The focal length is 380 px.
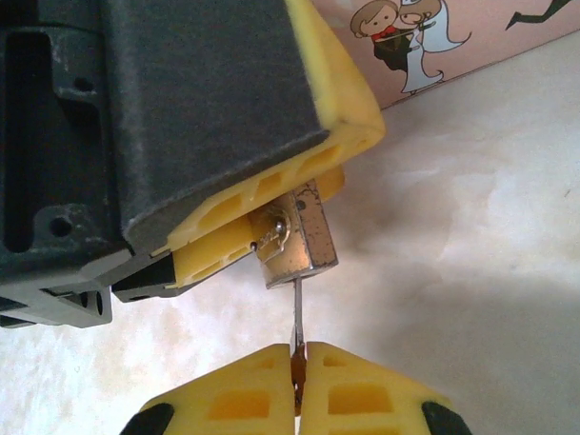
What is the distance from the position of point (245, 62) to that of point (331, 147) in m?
0.024

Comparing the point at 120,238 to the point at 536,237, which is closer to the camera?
the point at 120,238

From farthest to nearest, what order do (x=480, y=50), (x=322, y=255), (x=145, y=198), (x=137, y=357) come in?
(x=137, y=357)
(x=480, y=50)
(x=322, y=255)
(x=145, y=198)

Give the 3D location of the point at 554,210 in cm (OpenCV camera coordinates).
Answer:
(6.6, -0.2, 9.3)

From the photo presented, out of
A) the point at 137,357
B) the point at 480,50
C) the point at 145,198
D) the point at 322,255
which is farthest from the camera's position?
the point at 137,357

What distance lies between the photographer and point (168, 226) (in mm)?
62

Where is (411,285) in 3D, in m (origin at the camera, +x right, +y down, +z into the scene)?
(0.036, 0.020, 0.109)

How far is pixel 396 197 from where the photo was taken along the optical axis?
0.407 ft

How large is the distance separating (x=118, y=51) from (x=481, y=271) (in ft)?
0.317

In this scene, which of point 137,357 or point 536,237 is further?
point 137,357

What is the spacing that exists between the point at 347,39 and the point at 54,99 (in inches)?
3.07

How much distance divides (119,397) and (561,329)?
0.187 metres

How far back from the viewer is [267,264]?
0.100 meters

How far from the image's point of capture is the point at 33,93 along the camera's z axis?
0.064 metres

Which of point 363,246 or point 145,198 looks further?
point 363,246

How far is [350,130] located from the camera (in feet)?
0.251

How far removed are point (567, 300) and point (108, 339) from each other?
21.5cm

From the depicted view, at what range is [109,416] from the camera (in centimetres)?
18.2

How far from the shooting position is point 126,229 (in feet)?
0.186

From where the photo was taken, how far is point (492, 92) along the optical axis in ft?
0.380

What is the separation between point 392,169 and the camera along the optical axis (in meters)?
0.129

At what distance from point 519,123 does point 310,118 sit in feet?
0.243

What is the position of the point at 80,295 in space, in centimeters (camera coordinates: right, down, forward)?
(-4.6, 1.7, 8.2)
